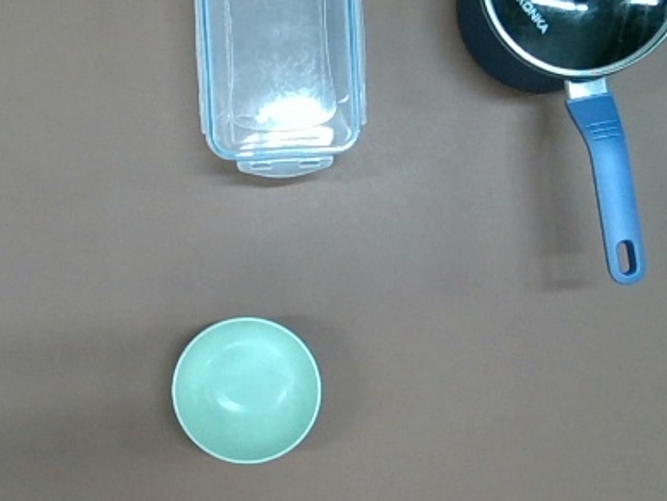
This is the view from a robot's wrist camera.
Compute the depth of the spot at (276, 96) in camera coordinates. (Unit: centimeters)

Estimated at 58.2 centimeters.

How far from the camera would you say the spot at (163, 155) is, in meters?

Its depth is about 0.626 meters.

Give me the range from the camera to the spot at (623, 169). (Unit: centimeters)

It's roughly 57.0 centimeters from the lens.

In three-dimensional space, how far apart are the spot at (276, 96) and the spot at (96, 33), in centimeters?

That's roughly 19.0 centimeters.

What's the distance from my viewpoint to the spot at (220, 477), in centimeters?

63.8 centimeters, roughly.

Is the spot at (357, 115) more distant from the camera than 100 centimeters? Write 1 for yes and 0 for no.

0

